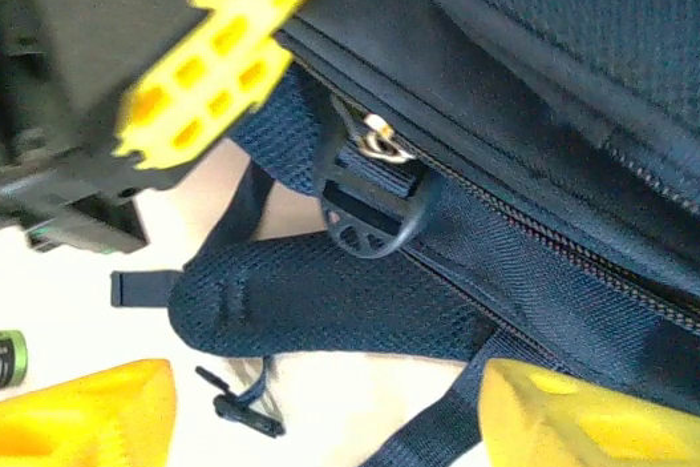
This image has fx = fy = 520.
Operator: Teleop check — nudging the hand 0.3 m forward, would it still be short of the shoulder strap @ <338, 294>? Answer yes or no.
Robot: No.
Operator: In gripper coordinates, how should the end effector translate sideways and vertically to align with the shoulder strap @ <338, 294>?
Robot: Right 0.005 m / down 0.079 m.
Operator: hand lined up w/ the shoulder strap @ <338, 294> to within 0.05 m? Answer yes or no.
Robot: No.
